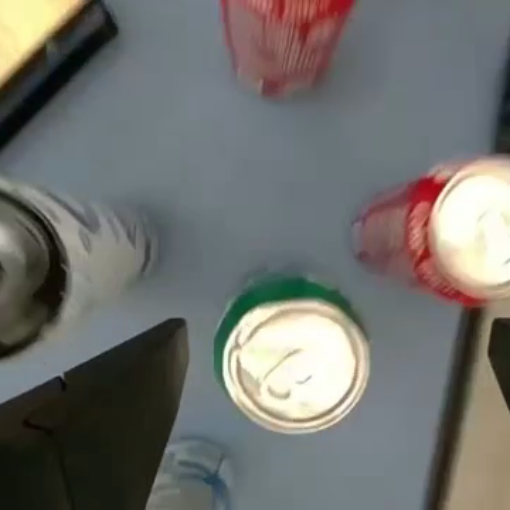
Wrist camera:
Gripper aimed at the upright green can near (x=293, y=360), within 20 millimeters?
No
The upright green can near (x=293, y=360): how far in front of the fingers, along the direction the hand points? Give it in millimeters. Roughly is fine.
52 millimeters
